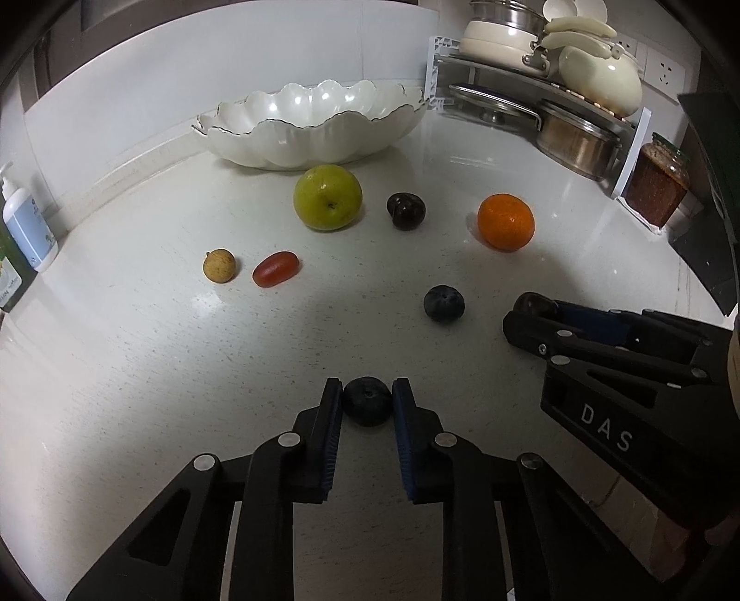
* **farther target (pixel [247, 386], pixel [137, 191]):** pixel [137, 191]
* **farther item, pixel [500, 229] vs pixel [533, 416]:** pixel [500, 229]
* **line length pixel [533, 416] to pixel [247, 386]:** 5.7 inches
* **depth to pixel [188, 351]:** 5.5 inches
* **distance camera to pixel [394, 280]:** 6.8 inches
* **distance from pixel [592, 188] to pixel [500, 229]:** 12.5 inches
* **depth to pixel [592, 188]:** 11.9 inches
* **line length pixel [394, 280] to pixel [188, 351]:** 5.1 inches
